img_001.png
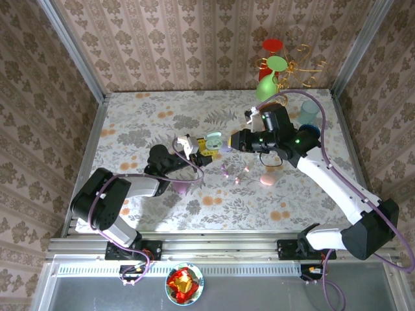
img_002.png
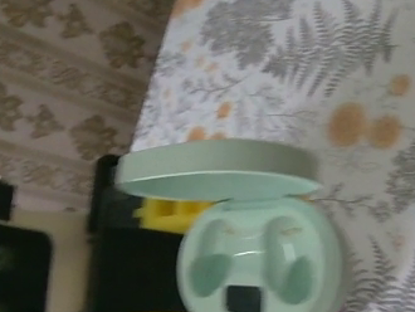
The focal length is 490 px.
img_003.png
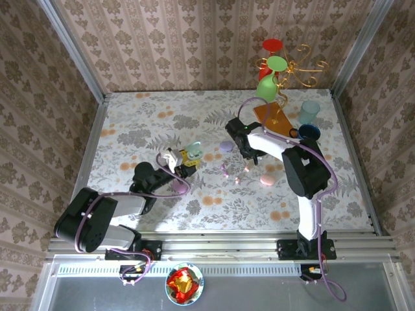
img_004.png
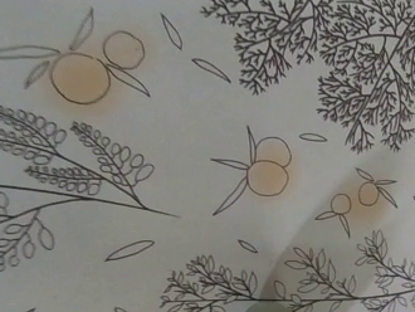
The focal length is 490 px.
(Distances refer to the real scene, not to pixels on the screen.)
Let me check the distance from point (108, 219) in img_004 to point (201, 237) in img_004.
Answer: 0.9 inches
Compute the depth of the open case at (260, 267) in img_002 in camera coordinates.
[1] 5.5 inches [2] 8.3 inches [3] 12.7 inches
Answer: 1
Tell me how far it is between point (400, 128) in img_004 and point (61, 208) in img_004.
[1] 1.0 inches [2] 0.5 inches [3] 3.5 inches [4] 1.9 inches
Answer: 3
